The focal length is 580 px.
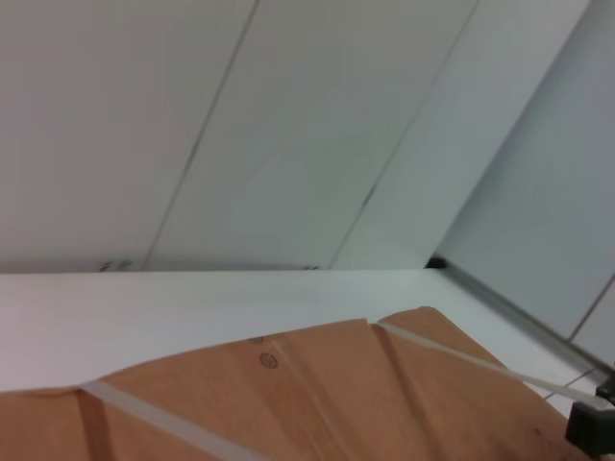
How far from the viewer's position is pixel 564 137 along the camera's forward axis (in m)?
1.185

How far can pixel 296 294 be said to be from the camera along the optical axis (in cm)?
90.9

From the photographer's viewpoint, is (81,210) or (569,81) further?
(569,81)

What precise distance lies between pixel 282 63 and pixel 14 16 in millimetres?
315

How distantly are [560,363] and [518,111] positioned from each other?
19.75 inches

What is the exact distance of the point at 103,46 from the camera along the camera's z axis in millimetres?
589

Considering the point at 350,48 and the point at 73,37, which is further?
the point at 350,48

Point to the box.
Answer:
[316,404]

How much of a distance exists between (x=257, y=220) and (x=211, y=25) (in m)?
0.310

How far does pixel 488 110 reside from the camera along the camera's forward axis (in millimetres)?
1120

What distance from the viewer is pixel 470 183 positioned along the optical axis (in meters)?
1.240

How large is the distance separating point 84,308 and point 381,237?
62.2cm

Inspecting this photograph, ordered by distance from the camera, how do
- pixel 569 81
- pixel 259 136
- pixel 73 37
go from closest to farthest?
pixel 73 37 → pixel 259 136 → pixel 569 81

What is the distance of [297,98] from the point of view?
0.788m

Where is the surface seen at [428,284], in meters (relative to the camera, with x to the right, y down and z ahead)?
(0.265, 0.108, 1.223)

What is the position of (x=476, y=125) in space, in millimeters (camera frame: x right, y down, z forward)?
(332, -205, 1118)

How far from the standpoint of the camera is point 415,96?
0.946m

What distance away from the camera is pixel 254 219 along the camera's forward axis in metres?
0.869
